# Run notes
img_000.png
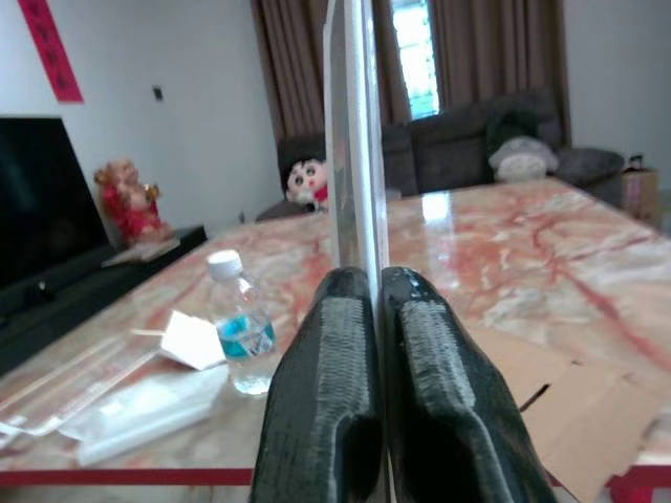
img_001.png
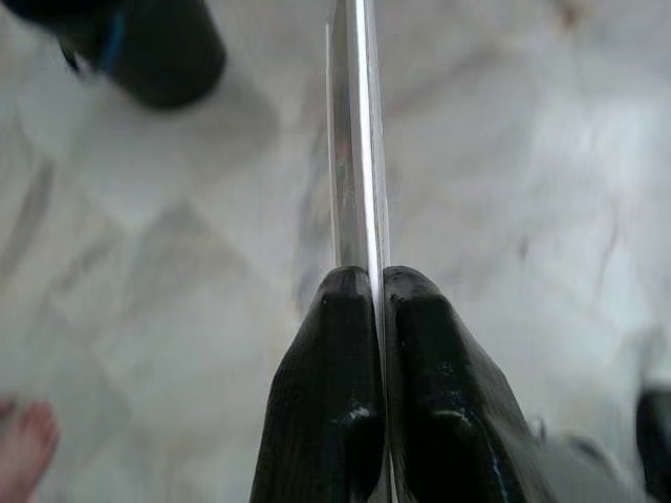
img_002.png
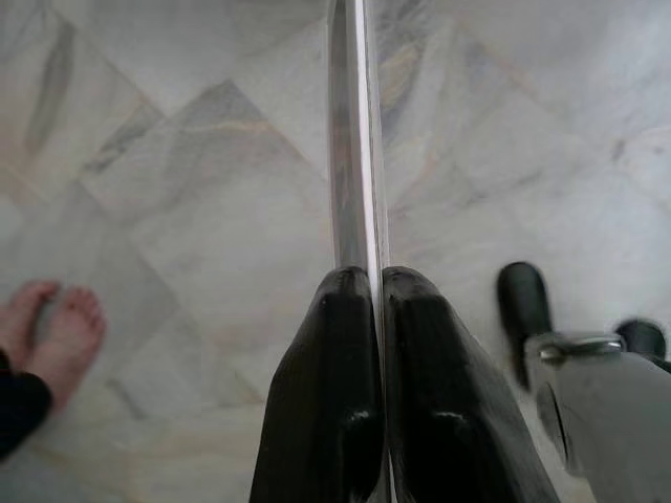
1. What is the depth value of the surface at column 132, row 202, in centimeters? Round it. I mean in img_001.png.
90 cm
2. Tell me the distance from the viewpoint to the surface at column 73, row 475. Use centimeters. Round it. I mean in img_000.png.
33 cm
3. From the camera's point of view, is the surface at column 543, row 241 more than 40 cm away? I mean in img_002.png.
Yep
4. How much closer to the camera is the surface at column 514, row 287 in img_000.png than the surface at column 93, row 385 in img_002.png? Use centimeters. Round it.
39 cm
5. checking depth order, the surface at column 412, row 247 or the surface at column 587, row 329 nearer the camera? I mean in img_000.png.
The surface at column 587, row 329
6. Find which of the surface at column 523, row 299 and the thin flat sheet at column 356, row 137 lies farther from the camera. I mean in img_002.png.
The surface at column 523, row 299
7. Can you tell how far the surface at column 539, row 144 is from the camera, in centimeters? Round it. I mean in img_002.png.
66 cm
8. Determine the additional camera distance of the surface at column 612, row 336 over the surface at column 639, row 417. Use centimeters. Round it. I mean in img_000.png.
9 cm
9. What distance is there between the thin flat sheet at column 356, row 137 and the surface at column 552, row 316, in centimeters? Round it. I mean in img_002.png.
64 cm
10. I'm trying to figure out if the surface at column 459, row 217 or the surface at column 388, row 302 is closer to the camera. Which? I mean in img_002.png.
The surface at column 388, row 302
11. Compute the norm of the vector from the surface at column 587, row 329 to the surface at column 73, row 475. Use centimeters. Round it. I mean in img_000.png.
44 cm
